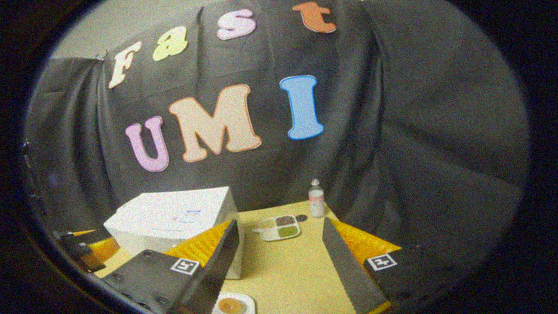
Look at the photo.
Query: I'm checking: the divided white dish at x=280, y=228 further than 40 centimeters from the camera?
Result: Yes.
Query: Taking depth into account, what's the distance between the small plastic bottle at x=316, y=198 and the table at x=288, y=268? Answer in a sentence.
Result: I'd say 31.9 centimeters.
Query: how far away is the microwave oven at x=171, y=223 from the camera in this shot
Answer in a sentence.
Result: I'd estimate 34.3 centimeters.
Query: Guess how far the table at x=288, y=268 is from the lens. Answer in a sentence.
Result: It's about 41.7 centimeters away.
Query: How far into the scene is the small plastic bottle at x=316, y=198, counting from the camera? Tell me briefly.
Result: Roughly 62.5 centimeters.
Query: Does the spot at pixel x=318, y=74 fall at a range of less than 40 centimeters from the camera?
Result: No.
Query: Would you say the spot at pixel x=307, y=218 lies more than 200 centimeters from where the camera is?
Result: No.
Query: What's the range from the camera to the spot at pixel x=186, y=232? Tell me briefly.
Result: Approximately 31.5 centimeters.
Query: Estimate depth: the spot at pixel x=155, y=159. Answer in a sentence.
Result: It's about 66.1 centimeters away.
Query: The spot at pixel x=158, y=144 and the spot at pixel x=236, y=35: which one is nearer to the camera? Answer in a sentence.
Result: It's the spot at pixel x=236, y=35.
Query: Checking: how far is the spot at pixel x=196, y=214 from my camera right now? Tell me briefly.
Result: 39.1 centimeters or so.
